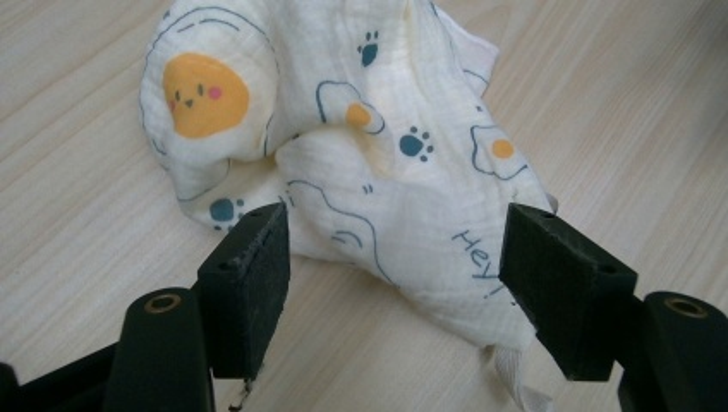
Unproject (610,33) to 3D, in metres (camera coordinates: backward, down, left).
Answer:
(-0.210, -0.098, -0.140)

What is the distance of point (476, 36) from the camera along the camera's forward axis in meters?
0.194

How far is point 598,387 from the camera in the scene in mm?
172

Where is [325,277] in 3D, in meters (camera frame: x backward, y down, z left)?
(-0.167, 0.032, 0.017)

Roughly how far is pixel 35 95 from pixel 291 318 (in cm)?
15.2

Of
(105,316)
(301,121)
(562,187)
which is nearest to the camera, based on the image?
(301,121)

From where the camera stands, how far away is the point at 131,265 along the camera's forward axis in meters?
0.158

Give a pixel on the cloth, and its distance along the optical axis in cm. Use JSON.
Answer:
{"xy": [378, 146], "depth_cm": 14.1}

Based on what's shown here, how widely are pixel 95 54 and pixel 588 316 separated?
218 mm

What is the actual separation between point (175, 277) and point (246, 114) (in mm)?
77

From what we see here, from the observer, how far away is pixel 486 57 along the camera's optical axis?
191 millimetres

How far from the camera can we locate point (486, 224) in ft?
0.504

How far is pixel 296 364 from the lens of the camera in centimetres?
15.9

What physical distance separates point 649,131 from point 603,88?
3.4 centimetres

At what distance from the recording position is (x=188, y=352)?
0.055 metres

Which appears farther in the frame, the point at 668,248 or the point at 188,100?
the point at 668,248

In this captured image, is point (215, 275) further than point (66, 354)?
No

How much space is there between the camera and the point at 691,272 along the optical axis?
188 millimetres
